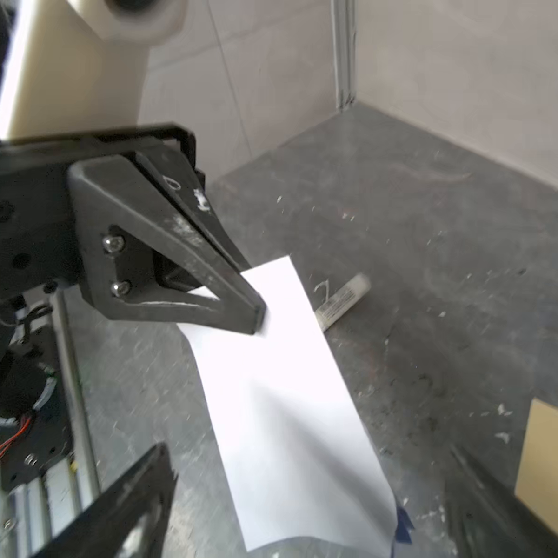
distance, fingertips to the white letter @ <283, 395> ... 1.6 inches
